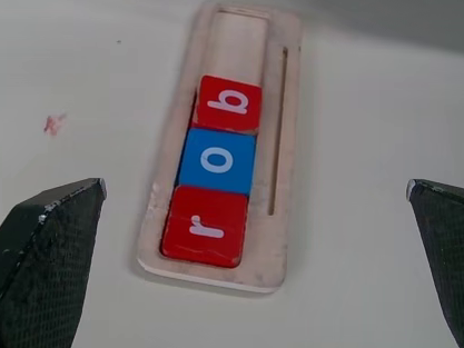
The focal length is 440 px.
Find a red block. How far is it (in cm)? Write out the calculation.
Pixel: (205, 231)
Endpoints: (167, 220), (243, 233)
Apparent size = sqrt((243 - 167)^2 + (233 - 220)^2) = 77 px
Real size: about 3.1 cm
Depth = focal length * real size / apparent size = 440 * 3.1 / 77 = 17.7 cm
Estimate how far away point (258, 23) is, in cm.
24.9
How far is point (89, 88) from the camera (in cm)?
21.4
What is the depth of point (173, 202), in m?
0.18
